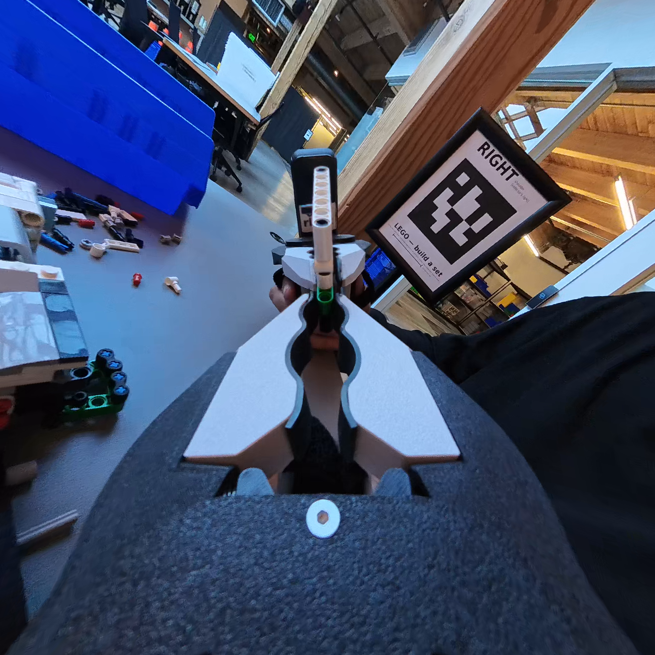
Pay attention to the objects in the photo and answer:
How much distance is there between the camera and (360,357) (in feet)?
0.308

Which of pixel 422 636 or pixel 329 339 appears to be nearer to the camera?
pixel 422 636

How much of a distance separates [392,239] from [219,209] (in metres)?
0.387

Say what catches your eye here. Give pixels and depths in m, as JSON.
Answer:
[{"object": "long white holed beam", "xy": [321, 216], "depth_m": 0.104}, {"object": "blocky square marker", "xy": [464, 209], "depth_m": 0.577}]

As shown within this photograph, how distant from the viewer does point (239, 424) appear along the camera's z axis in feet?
0.232

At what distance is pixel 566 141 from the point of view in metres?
4.073

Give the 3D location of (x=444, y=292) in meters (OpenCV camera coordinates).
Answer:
(0.266, -0.080, 0.625)

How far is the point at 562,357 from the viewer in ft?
1.046

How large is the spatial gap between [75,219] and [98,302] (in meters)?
0.091

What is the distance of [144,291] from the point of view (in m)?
0.222

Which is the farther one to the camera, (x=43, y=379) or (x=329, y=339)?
(x=329, y=339)

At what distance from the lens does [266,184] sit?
4359 mm

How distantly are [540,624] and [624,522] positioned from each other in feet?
0.895

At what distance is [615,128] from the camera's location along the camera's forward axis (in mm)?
3530

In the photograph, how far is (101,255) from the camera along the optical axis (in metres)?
0.214

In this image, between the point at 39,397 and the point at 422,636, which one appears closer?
the point at 422,636

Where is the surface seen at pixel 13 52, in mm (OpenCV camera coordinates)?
(-243, -213, 213)

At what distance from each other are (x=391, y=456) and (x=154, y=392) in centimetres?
16.1
